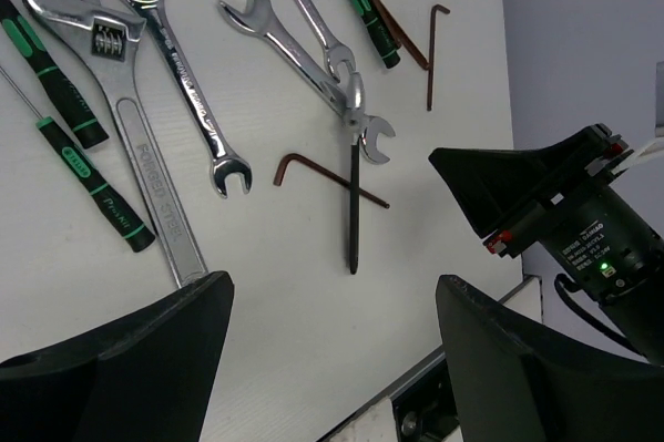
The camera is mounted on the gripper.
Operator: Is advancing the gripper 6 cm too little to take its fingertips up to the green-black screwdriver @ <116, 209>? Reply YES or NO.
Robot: YES
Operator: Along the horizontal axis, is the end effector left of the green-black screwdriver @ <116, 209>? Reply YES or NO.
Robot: NO
